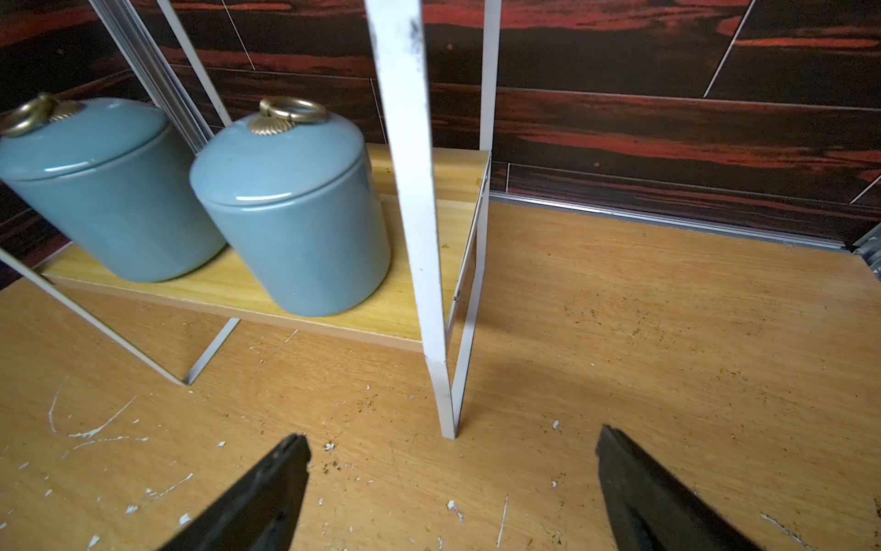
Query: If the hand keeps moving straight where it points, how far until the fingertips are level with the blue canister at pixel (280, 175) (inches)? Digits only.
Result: 2.5
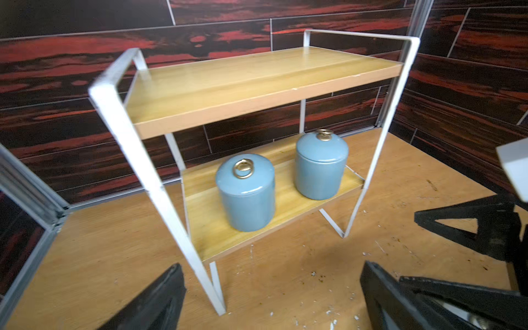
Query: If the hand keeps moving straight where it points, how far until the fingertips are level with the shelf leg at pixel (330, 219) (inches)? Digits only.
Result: 11.4
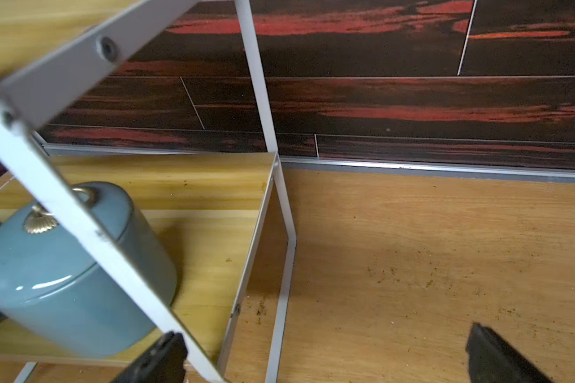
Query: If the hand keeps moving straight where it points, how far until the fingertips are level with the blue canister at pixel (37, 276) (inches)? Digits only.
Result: 1.8
